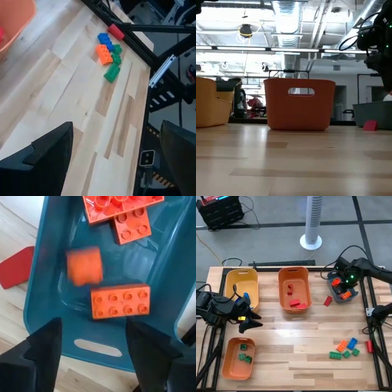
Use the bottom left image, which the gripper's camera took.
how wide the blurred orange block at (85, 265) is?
Maybe 3.5cm.
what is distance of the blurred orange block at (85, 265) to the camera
Around 17.2cm.
